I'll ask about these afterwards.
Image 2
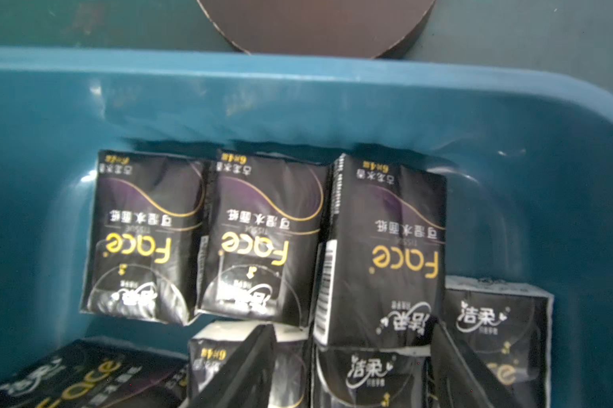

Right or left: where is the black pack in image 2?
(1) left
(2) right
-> (1)
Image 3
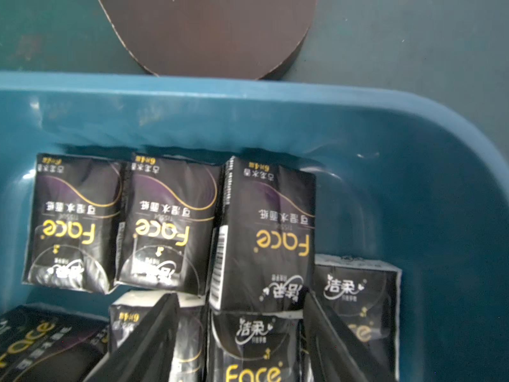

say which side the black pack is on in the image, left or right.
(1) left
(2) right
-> (1)
